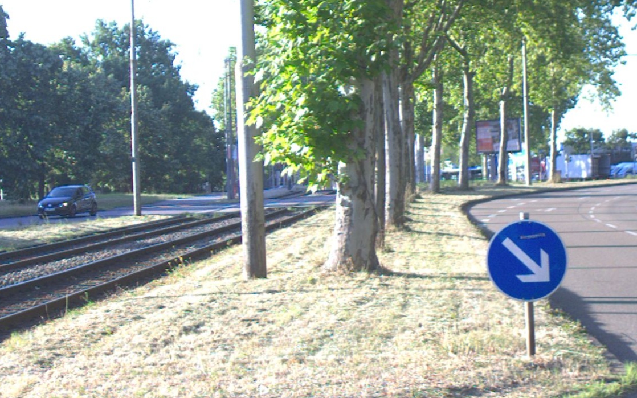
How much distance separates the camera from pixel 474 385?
1292 centimetres

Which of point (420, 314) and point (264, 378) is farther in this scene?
point (420, 314)

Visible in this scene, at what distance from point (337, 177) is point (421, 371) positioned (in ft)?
37.5

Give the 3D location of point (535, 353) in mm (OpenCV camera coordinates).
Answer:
(1647, 1169, 14924)

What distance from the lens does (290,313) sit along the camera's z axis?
19.9 metres

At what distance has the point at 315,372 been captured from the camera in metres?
14.5

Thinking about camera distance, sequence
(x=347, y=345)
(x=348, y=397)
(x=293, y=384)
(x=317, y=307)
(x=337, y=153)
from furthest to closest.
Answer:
(x=337, y=153), (x=317, y=307), (x=347, y=345), (x=293, y=384), (x=348, y=397)

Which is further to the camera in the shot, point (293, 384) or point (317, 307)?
point (317, 307)

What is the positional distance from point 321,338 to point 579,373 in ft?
12.6

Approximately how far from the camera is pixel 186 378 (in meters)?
14.2

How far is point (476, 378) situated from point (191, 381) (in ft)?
6.99

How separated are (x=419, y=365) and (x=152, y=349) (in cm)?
324

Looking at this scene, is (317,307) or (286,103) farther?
(286,103)

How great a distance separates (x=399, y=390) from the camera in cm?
1252

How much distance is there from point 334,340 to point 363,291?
18.1 ft

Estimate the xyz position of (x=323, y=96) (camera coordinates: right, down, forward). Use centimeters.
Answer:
(7, -129, 2469)

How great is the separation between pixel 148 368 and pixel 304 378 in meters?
1.95

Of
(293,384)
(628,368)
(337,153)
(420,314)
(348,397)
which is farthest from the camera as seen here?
(337,153)

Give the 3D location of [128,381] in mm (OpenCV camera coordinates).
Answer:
(-1408, 1344, 14430)

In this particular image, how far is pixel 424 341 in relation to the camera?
17113 mm

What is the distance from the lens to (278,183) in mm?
27101

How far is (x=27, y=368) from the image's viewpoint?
51.7ft

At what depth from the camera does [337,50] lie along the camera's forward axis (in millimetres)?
24734
